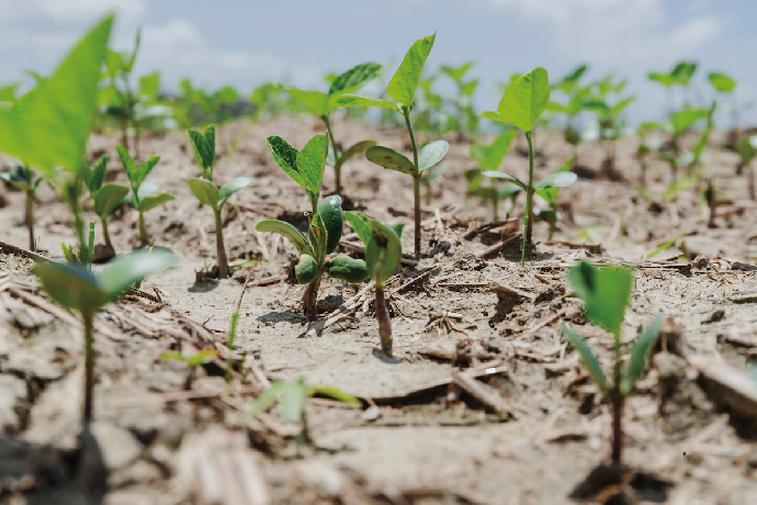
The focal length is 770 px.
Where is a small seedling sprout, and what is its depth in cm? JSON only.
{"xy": [611, 316], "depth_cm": 22.8}
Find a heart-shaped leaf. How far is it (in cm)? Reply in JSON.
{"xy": [410, 71], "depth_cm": 35.7}
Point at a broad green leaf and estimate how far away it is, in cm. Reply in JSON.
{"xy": [133, 270], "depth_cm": 21.5}
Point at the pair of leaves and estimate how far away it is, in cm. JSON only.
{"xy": [101, 284], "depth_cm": 21.4}
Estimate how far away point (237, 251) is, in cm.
43.3
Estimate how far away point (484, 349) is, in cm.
29.0
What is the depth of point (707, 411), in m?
0.24
